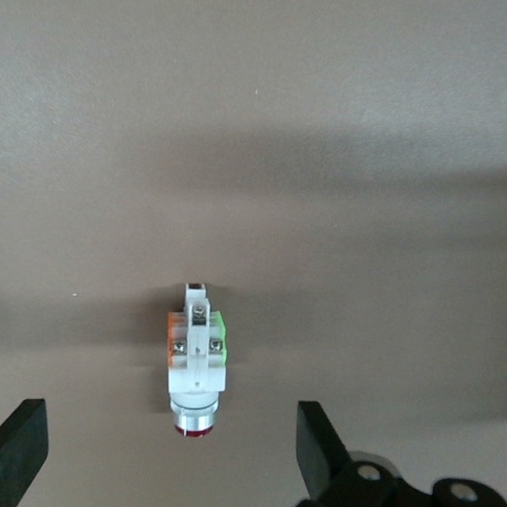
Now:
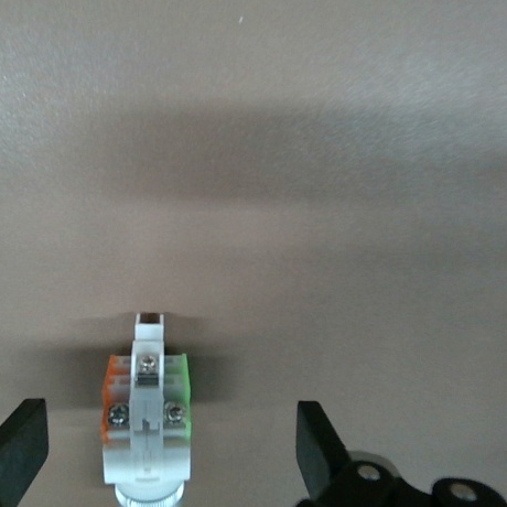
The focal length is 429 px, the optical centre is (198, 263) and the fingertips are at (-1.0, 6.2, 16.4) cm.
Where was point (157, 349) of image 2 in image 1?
[203, 303]
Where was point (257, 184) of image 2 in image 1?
[272, 186]
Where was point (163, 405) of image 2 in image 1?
[209, 338]
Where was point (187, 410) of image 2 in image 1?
[224, 343]
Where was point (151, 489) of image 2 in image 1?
[198, 400]
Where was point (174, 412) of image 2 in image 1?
[215, 344]
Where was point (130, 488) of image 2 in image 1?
[183, 399]
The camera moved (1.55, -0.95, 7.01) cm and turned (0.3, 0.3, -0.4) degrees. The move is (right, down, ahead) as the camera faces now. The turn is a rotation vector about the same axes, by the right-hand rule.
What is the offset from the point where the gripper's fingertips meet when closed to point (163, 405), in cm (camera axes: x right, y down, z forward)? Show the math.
Same point in image 1: (209, 338)
Lens distortion: small
With the camera's turn undone = (209, 338) rotated by (-0.3, -0.3, 0.4) degrees = (206, 340)
Parallax in y = 340 - 405 = -65 px
Pixels from centre = 340 - 263 = 77 px
Depth = (focal length * move down - pixels from centre * move ahead) / parallax = (429 * (-0.95) - 77 * 7.01) / (-65) = (-407.55 - 539.77) / (-65) = -947.32 / (-65) = 14.6 cm
Right of the camera = (x - centre x) * depth / focal length = (163 - 198) * 14.6 / 429 = -1.2 cm
Down from the camera = (y - centre y) * depth / focal length = (405 - 263) * 14.6 / 429 = 4.8 cm
Offset = (right, down, depth) - fingertips = (-1.2, 4.8, 14.6) - (-1.0, 6.2, 16.4) = (-0.2, -1.4, -1.8) cm
Between the fingers? maybe
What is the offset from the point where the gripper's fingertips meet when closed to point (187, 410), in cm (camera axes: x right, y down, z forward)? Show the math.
Same point in image 1: (224, 343)
Lens distortion: small
With the camera's turn undone = (224, 343) rotated by (-0.3, -0.3, 0.4) degrees = (221, 345)
Parallax in y = 345 - 410 = -65 px
Pixels from centre = 345 - 263 = 82 px
Depth = (focal length * move down - pixels from centre * move ahead) / parallax = (429 * (-0.95) - 82 * 7.01) / (-65) = (-407.55 - 574.82) / (-65) = -982.37 / (-65) = 15.1 cm
Right of the camera = (x - centre x) * depth / focal length = (187 - 198) * 15.1 / 429 = -0.4 cm
Down from the camera = (y - centre y) * depth / focal length = (410 - 263) * 15.1 / 429 = 5.2 cm
Offset = (right, down, depth) - fingertips = (-0.4, 5.2, 15.1) - (-1.0, 6.2, 16.4) = (0.6, -1.0, -1.3) cm
Between the fingers? maybe
